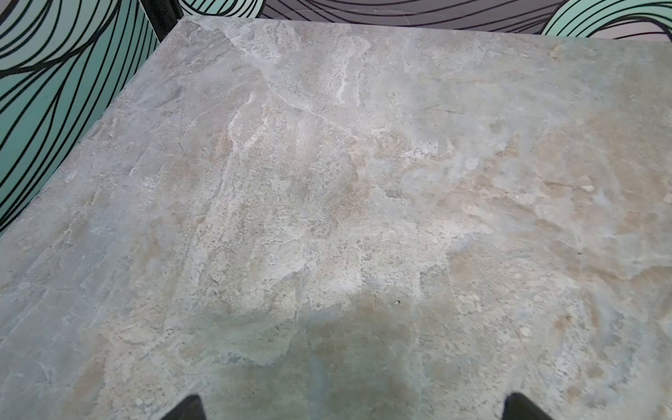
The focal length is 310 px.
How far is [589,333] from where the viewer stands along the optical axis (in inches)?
6.14

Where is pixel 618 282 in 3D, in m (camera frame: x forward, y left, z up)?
(0.171, -0.167, -0.040)

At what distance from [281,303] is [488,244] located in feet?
0.433

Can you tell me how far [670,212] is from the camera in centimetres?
19.8

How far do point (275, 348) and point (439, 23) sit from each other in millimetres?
380

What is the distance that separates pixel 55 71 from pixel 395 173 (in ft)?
1.034

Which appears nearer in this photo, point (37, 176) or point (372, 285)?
point (372, 285)

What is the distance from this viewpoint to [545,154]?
234mm

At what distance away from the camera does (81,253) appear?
7.92 inches

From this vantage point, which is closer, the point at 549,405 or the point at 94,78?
the point at 549,405

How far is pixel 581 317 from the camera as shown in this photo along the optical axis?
0.161 metres

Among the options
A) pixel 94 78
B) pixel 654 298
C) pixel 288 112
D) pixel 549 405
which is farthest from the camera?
pixel 94 78

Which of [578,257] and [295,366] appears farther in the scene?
[578,257]

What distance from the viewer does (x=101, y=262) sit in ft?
0.646

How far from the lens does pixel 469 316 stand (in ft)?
0.541

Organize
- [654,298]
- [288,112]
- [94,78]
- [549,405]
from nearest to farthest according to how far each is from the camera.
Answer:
1. [549,405]
2. [654,298]
3. [288,112]
4. [94,78]

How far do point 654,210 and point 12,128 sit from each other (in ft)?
1.589

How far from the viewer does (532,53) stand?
318 millimetres

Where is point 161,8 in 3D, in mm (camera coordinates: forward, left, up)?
(398, 207, 224)

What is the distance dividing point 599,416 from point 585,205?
0.127 m

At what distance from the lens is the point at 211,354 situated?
0.161 m

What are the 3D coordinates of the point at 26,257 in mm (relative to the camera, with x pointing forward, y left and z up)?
(201, 190, -28)

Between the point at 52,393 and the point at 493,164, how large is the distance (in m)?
0.293
